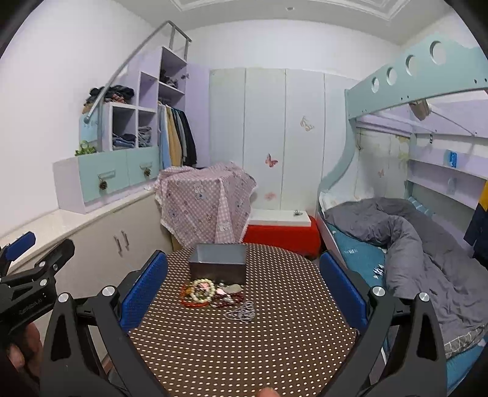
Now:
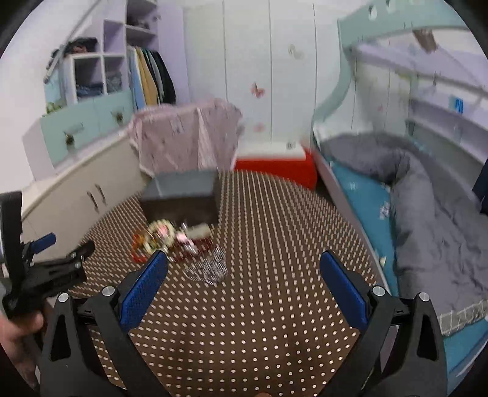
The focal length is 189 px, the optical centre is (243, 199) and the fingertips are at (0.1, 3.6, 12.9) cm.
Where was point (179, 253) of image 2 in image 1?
[219, 302]
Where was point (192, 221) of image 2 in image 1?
[227, 281]
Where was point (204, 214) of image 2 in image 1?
[236, 277]
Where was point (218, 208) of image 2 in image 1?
[246, 273]
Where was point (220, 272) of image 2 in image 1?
[251, 315]
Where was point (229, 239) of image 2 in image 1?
[254, 296]
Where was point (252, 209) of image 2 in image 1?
[270, 276]
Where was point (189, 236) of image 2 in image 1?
[226, 291]
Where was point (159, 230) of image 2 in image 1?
[203, 285]
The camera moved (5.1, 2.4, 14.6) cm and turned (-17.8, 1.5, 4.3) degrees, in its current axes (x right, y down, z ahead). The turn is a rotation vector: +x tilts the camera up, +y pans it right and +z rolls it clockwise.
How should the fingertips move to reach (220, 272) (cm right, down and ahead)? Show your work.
Same point in image 1: (251, 315)
Lens distortion: too large to triangulate
Depth by eye ≈ 24.9 cm
Right of the camera ≈ -3.2 cm
Down from the camera ≈ 10.1 cm
From the fingertips = (right, down, depth) - fingertips = (-3.2, 10.1, 24.9) - (0.1, 3.6, 12.9) = (-3.3, 6.5, 12.0) cm
Between the fingers? no
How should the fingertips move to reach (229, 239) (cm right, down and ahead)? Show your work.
Same point in image 1: (254, 296)
Lens distortion: too large to triangulate
Depth by eye ≈ 30.2 cm
Right of the camera = (x - centre x) × depth / focal length = (229 - 243) × 30.2 / 189 = -2.2 cm
Down from the camera = (y - centre y) × depth / focal length = (239 - 199) × 30.2 / 189 = 6.4 cm
From the fingertips = (right, down, depth) - fingertips = (-2.2, 6.4, 30.2) - (0.1, 3.6, 12.9) = (-2.3, 2.8, 17.3) cm
Between the fingers? no
